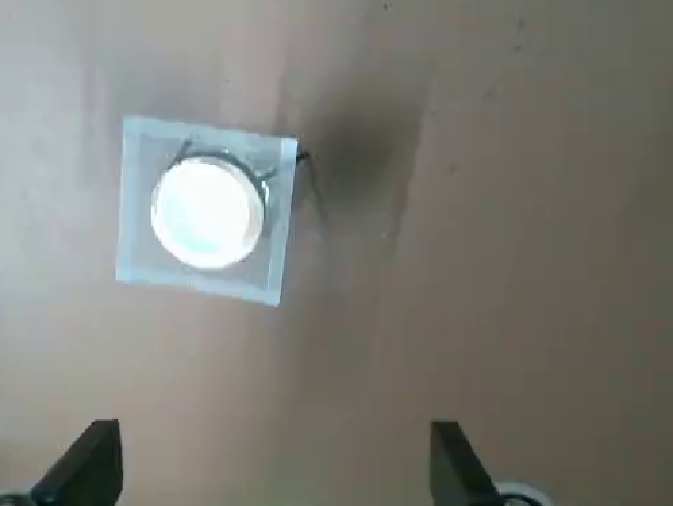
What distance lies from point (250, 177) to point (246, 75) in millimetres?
148

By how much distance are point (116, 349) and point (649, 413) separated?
56.6cm

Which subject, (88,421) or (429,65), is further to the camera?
(88,421)

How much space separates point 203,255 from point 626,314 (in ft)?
1.362

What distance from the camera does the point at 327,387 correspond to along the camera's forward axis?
1.844 feet

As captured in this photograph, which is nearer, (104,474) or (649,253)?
(104,474)

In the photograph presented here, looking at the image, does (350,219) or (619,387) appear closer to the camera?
(350,219)

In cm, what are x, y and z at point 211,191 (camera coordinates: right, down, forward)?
(-8.8, -4.3, 36.4)

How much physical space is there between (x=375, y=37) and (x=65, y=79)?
0.291 meters

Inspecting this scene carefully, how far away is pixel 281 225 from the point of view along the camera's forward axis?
0.379 m

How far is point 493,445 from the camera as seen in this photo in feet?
1.894

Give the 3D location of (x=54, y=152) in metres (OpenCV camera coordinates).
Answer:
(-0.277, -0.099, 0.495)

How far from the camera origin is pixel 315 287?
0.529 metres

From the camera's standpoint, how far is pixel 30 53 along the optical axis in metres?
0.469

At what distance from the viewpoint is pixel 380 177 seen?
49.5 centimetres

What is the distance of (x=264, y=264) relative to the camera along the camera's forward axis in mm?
388

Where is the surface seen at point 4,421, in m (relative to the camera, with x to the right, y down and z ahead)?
(-0.386, 0.196, 0.588)

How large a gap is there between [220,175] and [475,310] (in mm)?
298

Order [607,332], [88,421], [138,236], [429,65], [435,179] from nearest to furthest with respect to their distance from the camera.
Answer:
[138,236] < [429,65] < [435,179] < [607,332] < [88,421]

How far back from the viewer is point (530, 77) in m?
0.465

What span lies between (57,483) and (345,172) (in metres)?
0.414

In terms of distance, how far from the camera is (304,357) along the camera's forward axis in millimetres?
552

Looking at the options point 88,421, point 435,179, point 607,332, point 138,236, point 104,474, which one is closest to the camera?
point 104,474
